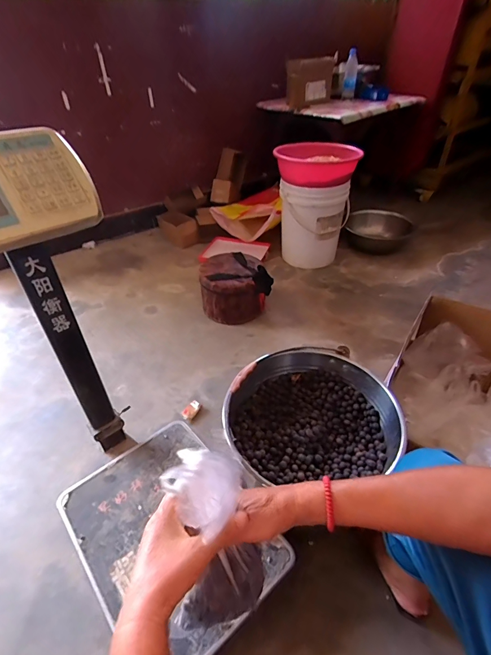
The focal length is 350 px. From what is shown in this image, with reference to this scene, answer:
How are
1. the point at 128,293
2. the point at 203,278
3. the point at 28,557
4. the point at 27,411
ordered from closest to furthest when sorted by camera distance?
the point at 28,557 < the point at 27,411 < the point at 203,278 < the point at 128,293

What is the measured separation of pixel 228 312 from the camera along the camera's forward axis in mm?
1279

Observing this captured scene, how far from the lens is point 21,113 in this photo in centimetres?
140.3

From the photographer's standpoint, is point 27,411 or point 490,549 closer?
point 490,549

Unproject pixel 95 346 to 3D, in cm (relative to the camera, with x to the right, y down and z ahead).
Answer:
(-51.7, 6.5, 120.4)

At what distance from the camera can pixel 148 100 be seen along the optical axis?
166.1cm

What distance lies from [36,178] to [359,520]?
0.617 m

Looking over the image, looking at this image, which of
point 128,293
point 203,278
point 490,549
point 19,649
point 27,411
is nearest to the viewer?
point 490,549

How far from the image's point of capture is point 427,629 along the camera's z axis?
641mm

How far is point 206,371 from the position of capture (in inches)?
45.29

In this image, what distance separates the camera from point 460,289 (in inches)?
60.25

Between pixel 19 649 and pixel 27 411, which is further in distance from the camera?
pixel 27 411

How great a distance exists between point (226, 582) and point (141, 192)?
1.884 metres

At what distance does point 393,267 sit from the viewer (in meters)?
1.659

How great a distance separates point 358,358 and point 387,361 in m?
0.092

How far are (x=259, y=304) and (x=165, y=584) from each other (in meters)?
1.063

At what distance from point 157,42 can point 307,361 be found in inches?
64.93

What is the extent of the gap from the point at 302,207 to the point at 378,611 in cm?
129.5

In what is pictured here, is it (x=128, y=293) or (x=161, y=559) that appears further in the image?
(x=128, y=293)

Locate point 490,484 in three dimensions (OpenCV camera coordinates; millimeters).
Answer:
(222, 143, 317)

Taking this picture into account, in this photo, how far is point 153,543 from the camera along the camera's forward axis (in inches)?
12.40

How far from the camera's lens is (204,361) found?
119.1 cm

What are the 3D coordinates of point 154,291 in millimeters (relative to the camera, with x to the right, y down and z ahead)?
(-390, -153, 1494)
